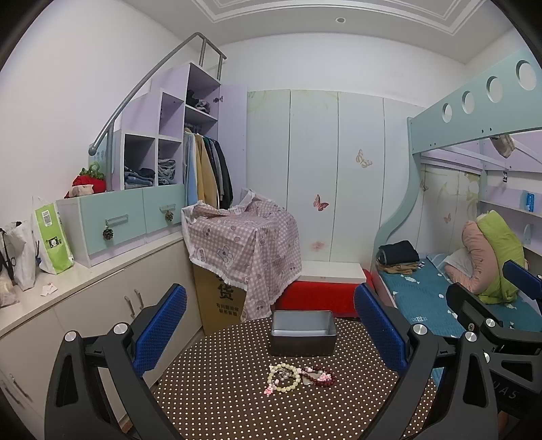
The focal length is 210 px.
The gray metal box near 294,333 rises 7.0 centimeters from the table.
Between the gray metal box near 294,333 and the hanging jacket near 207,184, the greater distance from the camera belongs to the hanging jacket.
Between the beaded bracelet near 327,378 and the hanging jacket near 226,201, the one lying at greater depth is the hanging jacket.
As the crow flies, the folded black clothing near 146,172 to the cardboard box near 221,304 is 89.9 centimeters.
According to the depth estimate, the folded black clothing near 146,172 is 96.6 centimeters from the camera.
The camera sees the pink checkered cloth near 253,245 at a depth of 105.2 centimeters.
